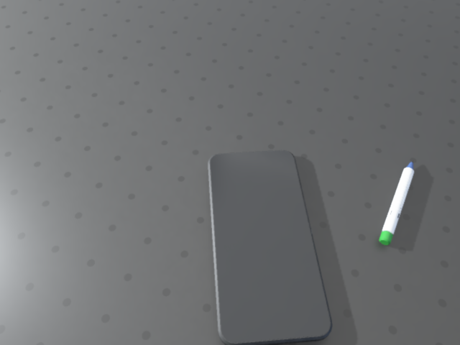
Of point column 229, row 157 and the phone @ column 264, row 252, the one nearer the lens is the phone @ column 264, row 252.
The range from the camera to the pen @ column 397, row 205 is 31.1 centimetres.
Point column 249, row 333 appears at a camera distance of 25.3 centimetres.
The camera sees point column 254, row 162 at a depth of 33.4 centimetres.
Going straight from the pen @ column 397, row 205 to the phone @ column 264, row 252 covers 11.6 centimetres.
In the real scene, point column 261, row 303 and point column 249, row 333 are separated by 2.1 centimetres, point to point.
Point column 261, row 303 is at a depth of 26.4 centimetres.
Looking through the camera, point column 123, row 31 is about 45.2 centimetres away.
